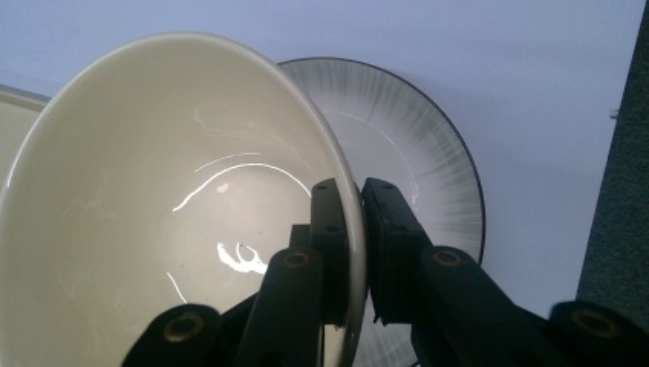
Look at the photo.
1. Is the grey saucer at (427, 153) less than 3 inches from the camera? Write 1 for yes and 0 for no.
0
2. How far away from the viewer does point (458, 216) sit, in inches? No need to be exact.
7
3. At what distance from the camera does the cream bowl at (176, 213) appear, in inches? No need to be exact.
6
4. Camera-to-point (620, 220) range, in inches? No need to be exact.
29
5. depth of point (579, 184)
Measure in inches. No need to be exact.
7
